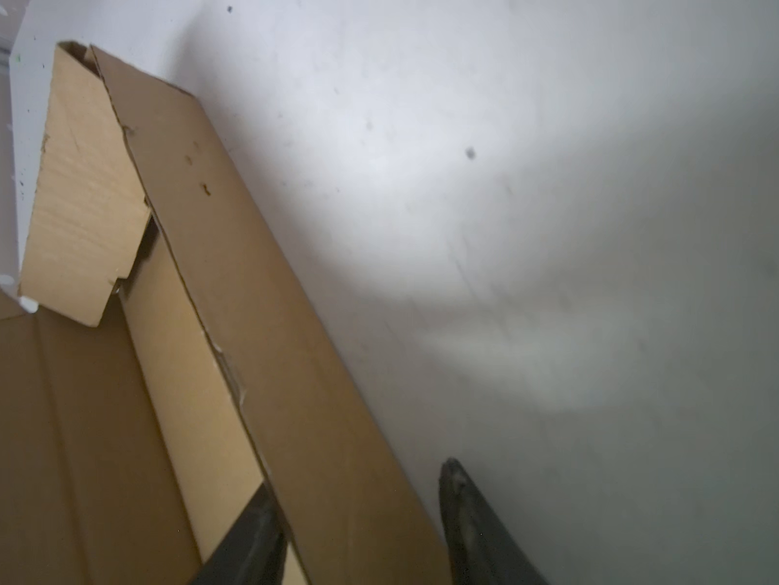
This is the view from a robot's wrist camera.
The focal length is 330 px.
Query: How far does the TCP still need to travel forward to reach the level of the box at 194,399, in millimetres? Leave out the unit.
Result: 77
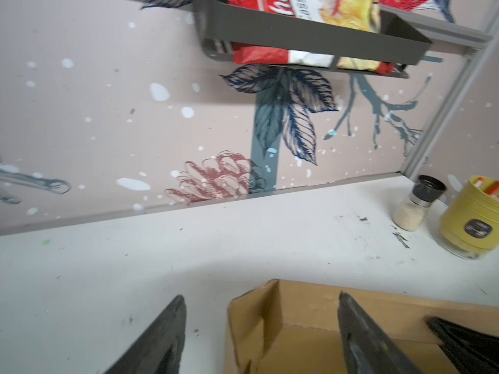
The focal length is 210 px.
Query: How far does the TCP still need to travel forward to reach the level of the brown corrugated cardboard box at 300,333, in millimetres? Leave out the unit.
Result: 52
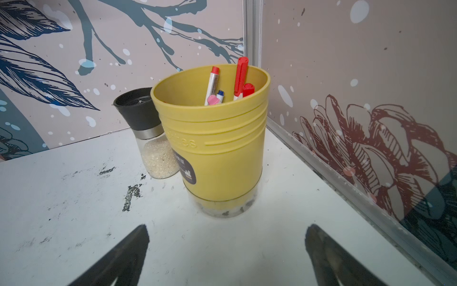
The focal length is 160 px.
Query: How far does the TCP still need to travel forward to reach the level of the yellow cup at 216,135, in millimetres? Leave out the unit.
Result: 54
